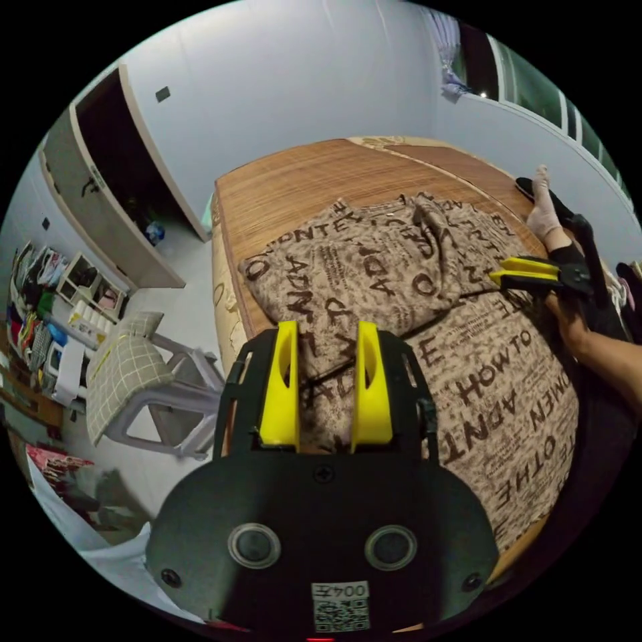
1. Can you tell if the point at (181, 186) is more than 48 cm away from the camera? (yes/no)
yes
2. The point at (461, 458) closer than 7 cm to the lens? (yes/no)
no
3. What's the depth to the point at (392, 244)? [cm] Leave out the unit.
30.8
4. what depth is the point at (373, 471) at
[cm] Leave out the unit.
4.6
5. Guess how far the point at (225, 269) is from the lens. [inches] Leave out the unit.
14.5
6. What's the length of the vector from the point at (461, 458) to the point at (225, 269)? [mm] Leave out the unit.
517
